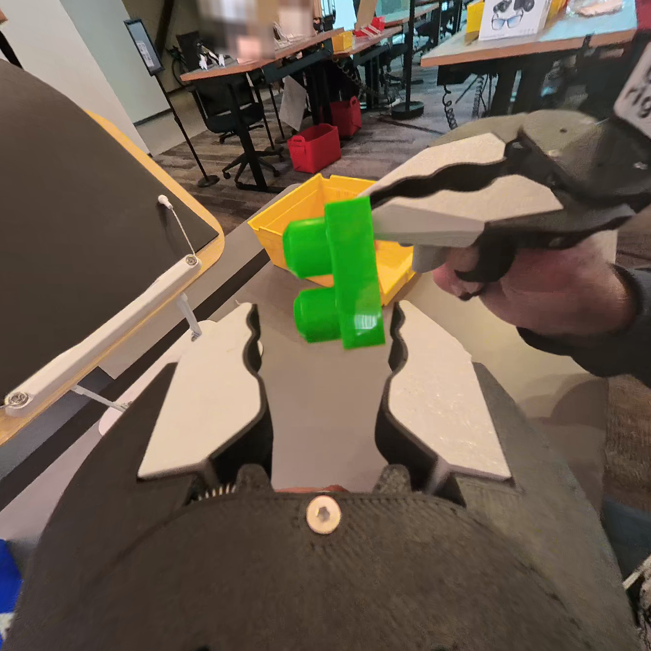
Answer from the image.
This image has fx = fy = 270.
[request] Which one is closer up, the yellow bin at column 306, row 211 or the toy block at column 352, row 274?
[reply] Going with the toy block.
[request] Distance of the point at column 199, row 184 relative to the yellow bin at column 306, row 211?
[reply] It's about 116.7 inches.
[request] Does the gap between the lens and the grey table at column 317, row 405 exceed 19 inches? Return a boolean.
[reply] False
